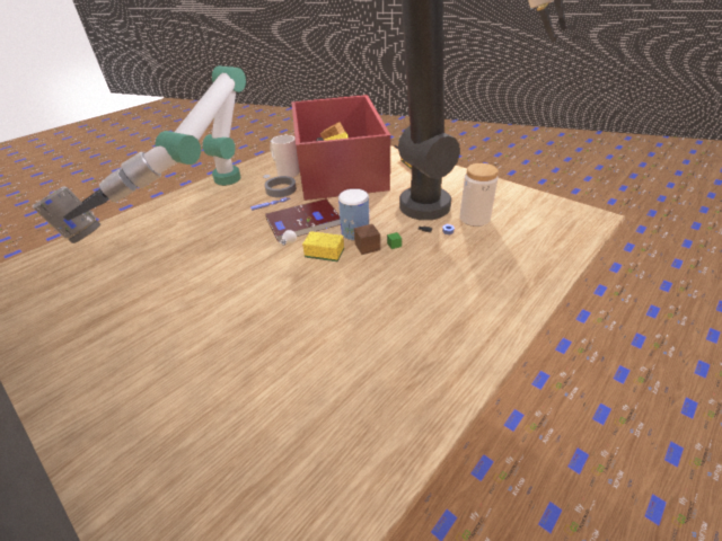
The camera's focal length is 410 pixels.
distance camera the can seen at 353,211
Answer in metres. Answer in JSON.
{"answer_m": 0.98}
depth of the cube seen at 367,239
Answer in metres. Answer in JSON.
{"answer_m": 0.97}
If I'm looking through this camera, how far away is the point at 214,152, in metres? Answer in JSON.
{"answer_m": 1.24}
Tell me how far into the scene the point at 307,204 sits, measured from the camera. Answer in metres. Answer in JSON.
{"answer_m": 1.16}
Camera distance of the mug seen at 284,156, in metres? Answer in JSON.
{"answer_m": 1.28}
